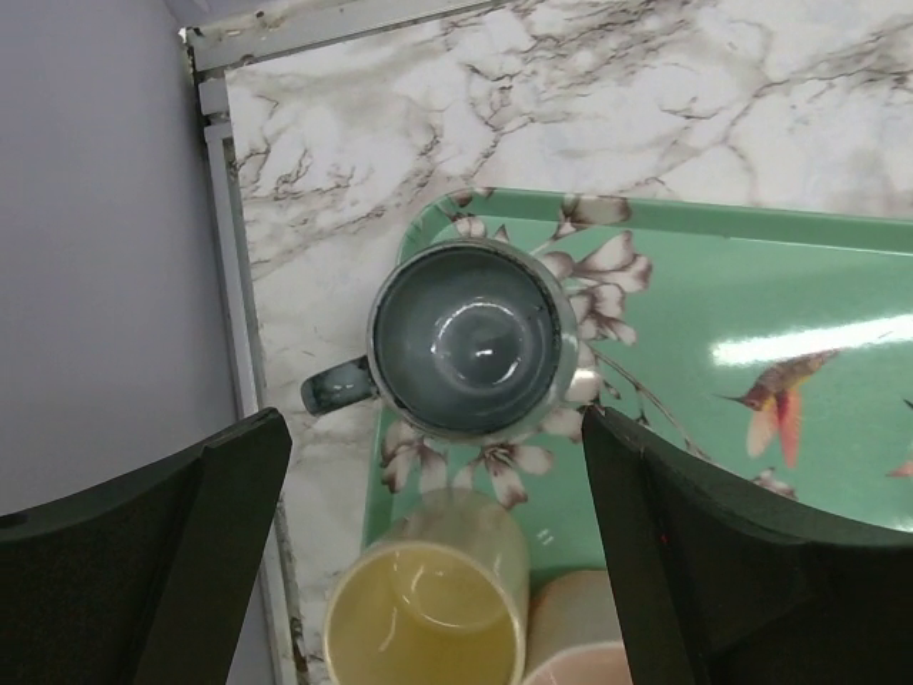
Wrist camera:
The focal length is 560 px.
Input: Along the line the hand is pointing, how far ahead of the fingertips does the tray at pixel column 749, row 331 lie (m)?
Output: About 0.112 m, forward only.
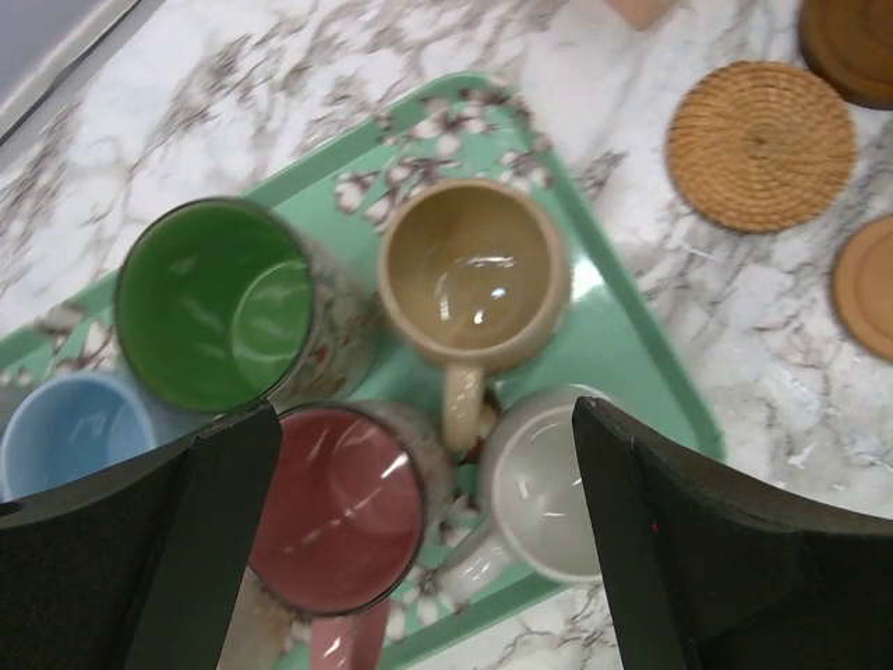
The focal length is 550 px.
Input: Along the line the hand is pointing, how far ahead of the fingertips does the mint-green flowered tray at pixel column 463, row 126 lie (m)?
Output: About 0.254 m, forward only.
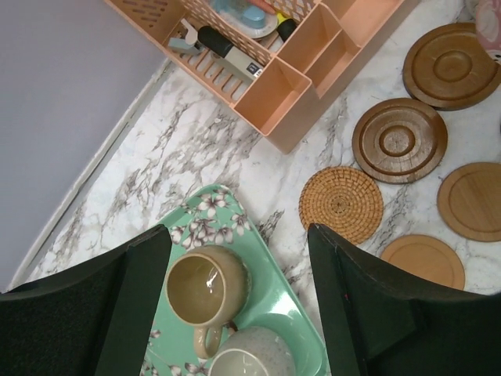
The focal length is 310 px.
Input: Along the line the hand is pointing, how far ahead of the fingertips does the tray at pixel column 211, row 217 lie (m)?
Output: About 0.191 m, forward only.
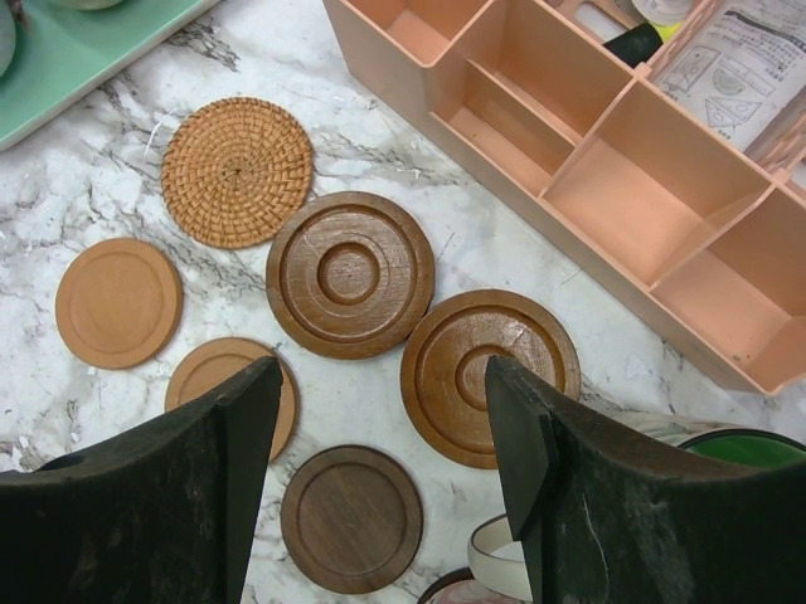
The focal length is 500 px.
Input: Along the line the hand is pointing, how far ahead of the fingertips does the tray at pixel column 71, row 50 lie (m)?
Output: About 0.294 m, forward only.
